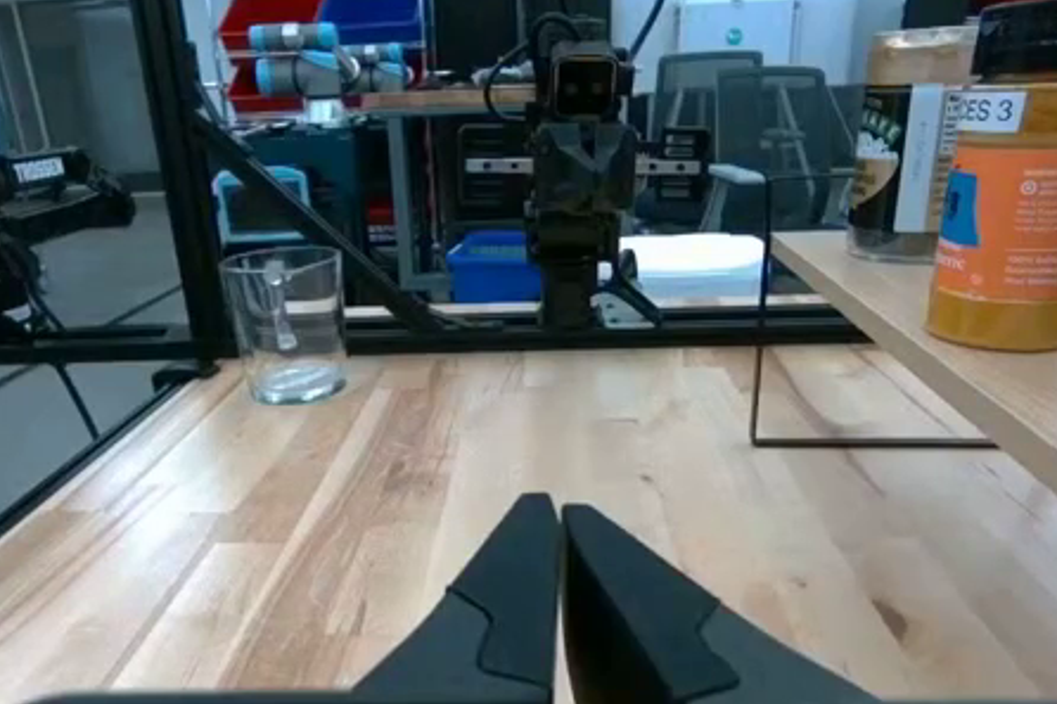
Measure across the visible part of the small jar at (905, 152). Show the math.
Physical size ≈ 10.9 cm
Opposite edges: (889, 260), (925, 30)
Size in the image = sqrt((925 - 889)^2 + (260 - 30)^2) = 233 px
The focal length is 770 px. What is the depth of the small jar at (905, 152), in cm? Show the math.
Depth = focal length * physical size / size in the image = 770 * 10.9 / 233 = 36.0 cm
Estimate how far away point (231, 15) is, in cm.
443.8
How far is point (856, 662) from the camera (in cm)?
33.6
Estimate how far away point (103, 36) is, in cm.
457.6
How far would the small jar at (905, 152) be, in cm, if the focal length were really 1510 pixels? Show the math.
Depth = focal length * physical size / size in the image = 1510 * 10.9 / 233 = 70.6 cm
